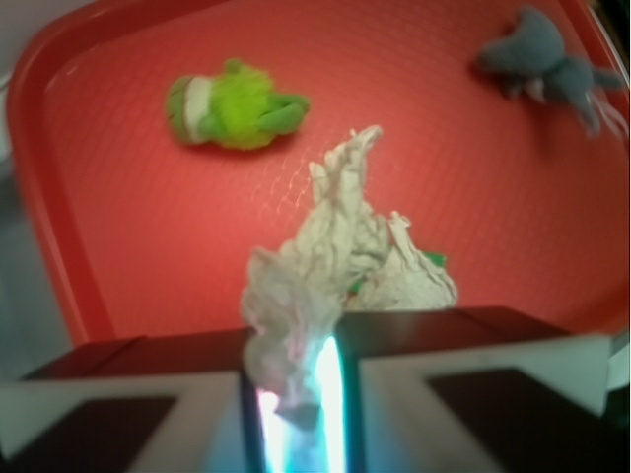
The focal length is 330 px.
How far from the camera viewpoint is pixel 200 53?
0.189m

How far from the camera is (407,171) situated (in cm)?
19.8

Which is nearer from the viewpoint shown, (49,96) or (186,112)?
(186,112)

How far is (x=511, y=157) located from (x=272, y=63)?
0.532 ft

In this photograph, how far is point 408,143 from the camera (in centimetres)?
19.8

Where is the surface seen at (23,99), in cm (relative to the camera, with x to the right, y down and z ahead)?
(-16.2, -8.3, 17.3)

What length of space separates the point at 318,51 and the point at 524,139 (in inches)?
5.67

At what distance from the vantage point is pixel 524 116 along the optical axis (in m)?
0.203

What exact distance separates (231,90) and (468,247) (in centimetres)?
16.6

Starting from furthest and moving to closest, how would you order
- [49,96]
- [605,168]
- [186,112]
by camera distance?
[605,168] → [49,96] → [186,112]

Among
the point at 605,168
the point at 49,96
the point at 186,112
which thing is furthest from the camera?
the point at 605,168

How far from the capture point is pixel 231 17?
19.0 centimetres

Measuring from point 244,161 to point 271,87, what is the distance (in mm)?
45

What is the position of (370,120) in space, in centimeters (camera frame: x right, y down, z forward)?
(4.3, -7.3, 19.6)

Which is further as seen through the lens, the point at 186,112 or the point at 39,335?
the point at 39,335

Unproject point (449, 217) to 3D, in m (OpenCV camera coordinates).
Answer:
(0.093, -0.015, 0.200)

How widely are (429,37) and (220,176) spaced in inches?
6.25

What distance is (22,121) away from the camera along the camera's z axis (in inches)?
6.80

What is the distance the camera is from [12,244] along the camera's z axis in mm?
185

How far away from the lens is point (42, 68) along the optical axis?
0.177 meters

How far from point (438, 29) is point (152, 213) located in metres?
0.213

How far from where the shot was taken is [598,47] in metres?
0.208

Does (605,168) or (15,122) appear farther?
(605,168)
